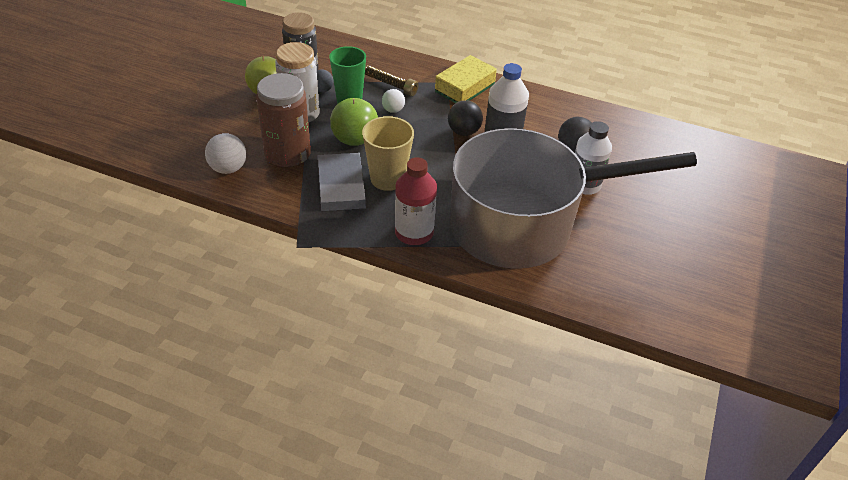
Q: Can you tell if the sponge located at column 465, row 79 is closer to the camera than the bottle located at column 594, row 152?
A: No.
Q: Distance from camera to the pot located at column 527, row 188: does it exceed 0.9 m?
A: Yes.
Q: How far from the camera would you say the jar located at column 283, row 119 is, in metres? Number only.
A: 1.23
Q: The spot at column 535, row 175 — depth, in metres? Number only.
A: 1.27
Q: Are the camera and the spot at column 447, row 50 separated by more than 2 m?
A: Yes.
